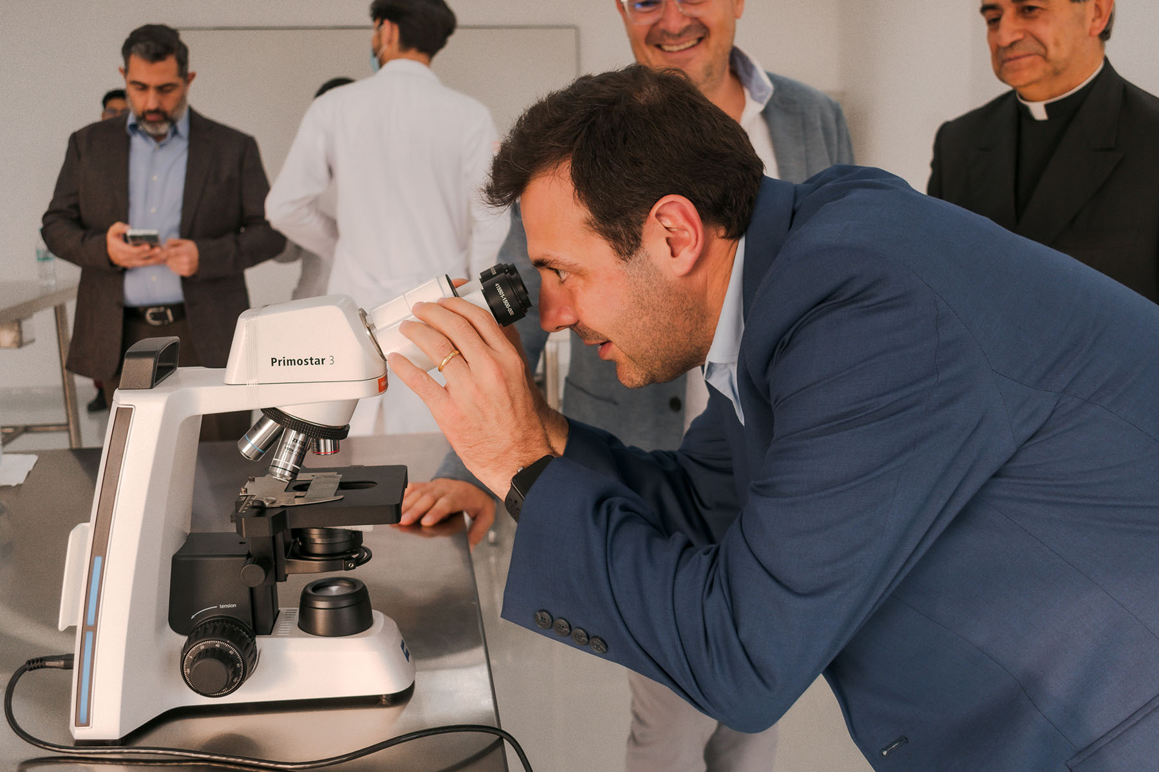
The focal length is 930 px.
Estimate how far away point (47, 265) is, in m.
4.141
